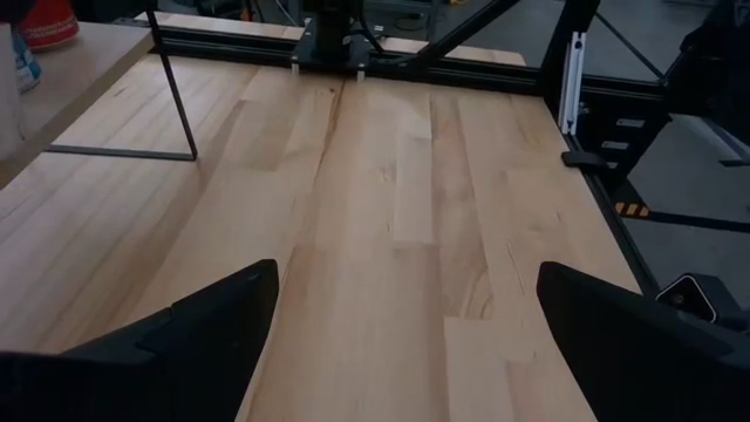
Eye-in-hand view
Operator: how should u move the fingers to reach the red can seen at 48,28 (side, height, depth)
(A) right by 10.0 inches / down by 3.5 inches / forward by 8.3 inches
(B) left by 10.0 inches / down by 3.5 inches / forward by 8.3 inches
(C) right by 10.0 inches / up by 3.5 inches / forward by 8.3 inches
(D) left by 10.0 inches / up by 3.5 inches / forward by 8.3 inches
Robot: D
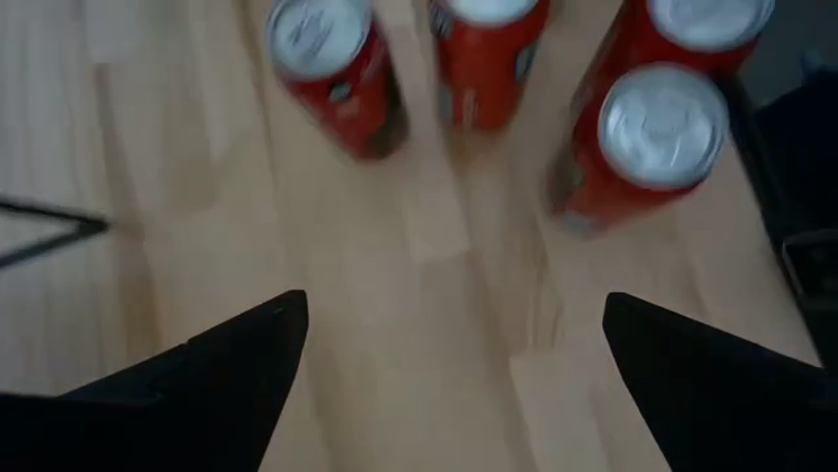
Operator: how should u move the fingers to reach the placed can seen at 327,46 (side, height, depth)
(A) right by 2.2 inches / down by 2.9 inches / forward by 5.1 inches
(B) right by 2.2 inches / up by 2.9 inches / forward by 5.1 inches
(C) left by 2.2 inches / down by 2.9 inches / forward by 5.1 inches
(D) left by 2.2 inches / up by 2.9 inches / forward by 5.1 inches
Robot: D
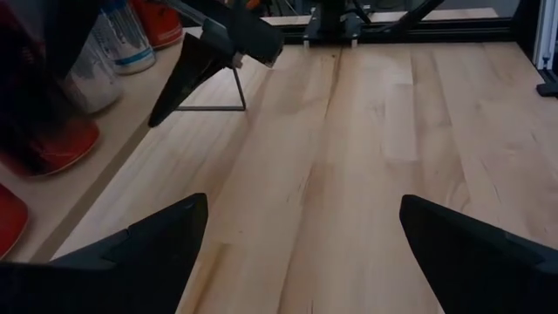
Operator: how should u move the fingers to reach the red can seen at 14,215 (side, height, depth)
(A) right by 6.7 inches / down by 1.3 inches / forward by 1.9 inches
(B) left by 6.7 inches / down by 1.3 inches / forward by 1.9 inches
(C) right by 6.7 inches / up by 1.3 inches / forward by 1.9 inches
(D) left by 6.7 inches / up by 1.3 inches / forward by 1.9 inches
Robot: B
